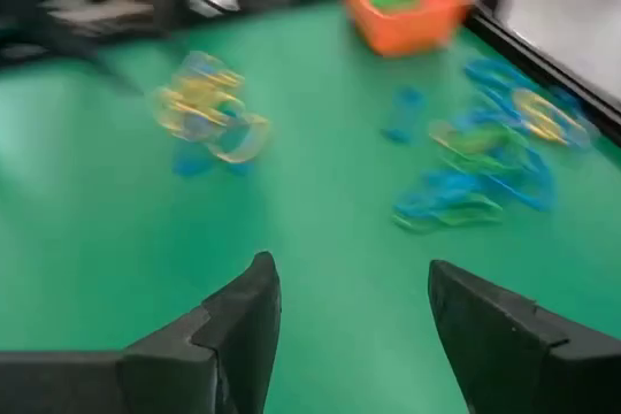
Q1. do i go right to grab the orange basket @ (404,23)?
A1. yes

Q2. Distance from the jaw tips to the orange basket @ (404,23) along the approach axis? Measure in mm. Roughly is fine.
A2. 368

